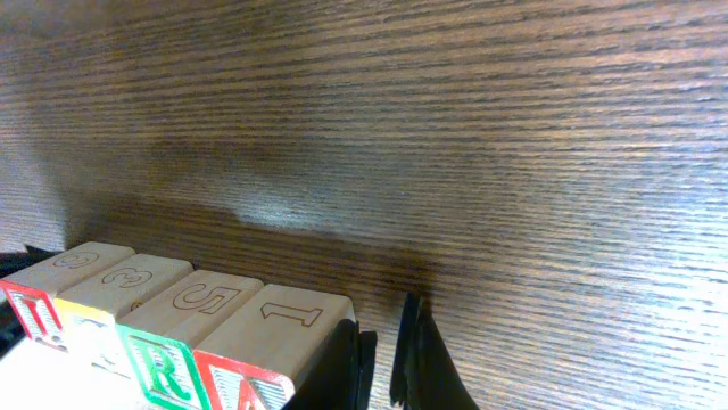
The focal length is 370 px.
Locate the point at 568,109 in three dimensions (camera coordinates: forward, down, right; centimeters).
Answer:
(6.6, -1.7, 3.8)

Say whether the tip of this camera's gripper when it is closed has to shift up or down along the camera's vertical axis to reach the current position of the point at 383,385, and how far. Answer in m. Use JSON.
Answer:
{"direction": "down", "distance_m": 0.020}

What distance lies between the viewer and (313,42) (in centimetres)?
8.1

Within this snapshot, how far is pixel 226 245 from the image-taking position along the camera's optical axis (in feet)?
0.384

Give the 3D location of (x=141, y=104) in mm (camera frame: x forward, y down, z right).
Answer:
(110, -30, -66)

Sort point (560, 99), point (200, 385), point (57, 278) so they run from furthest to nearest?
point (57, 278)
point (200, 385)
point (560, 99)

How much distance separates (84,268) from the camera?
0.124 m

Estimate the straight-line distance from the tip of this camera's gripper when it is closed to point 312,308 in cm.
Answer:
1.5

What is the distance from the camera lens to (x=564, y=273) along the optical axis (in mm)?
77

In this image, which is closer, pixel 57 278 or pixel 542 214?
pixel 542 214

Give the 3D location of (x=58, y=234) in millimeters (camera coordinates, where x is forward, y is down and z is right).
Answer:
(159, 13, -132)

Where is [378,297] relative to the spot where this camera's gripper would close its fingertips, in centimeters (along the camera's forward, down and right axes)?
(0.5, -1.0, 0.5)

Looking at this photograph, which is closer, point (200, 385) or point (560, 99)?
point (560, 99)

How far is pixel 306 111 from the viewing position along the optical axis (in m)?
0.088

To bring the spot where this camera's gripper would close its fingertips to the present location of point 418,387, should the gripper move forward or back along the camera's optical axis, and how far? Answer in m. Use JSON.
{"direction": "back", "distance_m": 0.033}

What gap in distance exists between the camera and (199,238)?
12.1 cm

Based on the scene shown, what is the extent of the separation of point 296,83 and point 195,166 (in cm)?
4.5

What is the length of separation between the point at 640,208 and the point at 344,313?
7.1 centimetres

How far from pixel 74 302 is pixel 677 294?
0.149m

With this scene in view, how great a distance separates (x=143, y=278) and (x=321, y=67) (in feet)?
0.293

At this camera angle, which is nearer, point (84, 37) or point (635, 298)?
point (635, 298)

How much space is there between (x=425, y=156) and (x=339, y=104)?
0.076 ft

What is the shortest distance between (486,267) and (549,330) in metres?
0.020

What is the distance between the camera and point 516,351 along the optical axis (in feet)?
0.290

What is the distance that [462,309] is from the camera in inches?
3.55

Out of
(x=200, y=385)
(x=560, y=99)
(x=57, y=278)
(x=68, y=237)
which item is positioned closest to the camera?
(x=560, y=99)

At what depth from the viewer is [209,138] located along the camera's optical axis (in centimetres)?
10.4
